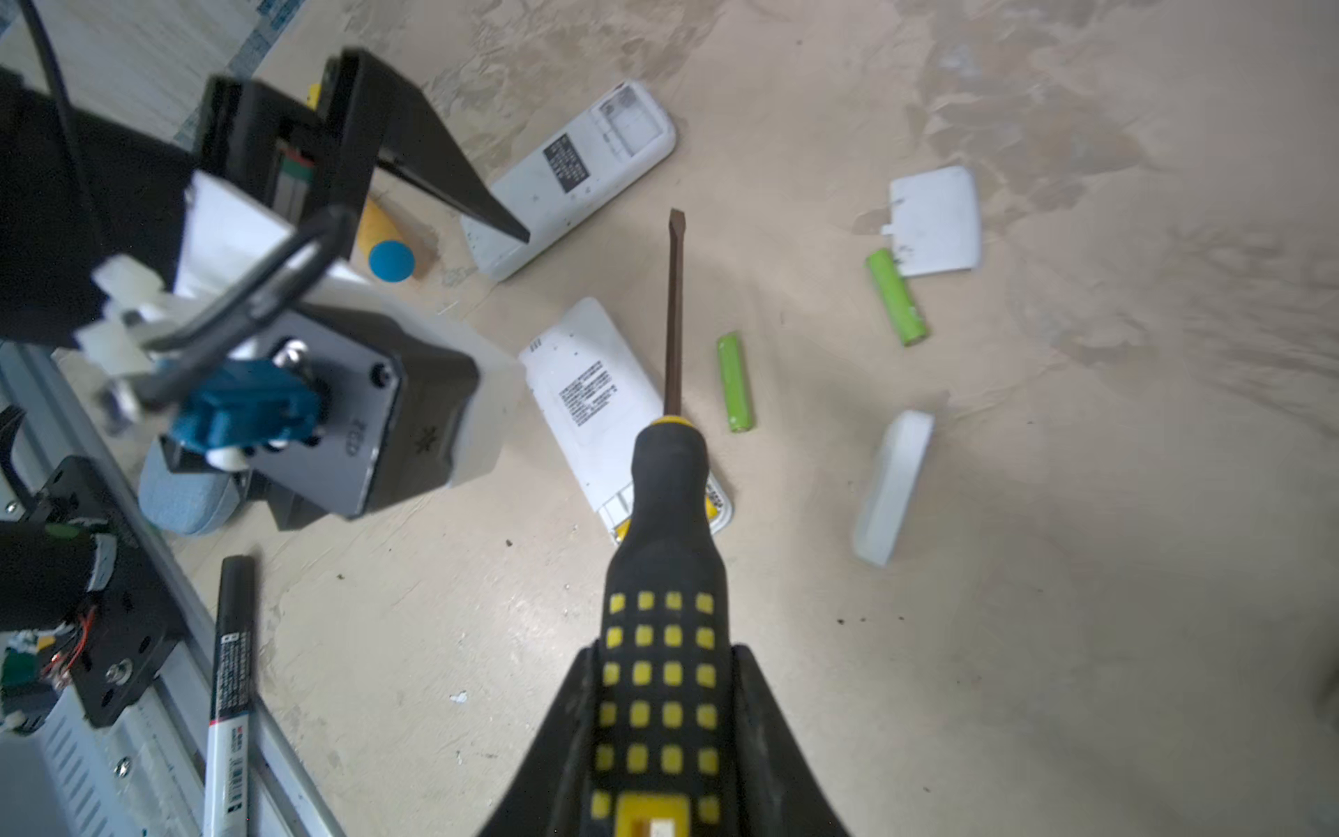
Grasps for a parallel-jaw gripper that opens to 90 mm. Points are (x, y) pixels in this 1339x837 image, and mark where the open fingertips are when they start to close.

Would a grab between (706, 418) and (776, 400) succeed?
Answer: Yes

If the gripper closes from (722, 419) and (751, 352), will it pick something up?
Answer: No

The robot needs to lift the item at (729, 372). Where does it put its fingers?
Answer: [[702, 395], [771, 376]]

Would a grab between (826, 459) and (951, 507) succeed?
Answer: Yes

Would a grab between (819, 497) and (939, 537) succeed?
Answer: Yes

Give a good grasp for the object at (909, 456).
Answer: [[839, 478], [931, 510]]

